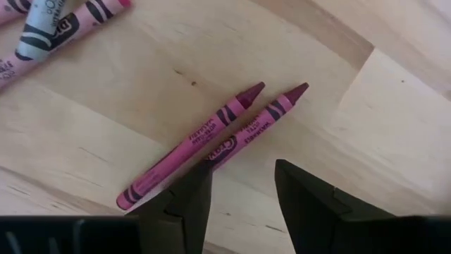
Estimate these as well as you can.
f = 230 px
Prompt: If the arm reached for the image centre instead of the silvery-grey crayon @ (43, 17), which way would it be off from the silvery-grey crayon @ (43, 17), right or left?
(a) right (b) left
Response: a

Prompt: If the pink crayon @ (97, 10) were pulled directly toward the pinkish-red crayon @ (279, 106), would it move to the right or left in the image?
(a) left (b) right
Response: b

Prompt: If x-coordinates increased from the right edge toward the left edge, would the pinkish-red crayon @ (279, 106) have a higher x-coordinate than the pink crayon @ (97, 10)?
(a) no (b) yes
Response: a

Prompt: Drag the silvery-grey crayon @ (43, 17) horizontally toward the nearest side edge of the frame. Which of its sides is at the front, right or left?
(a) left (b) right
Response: a

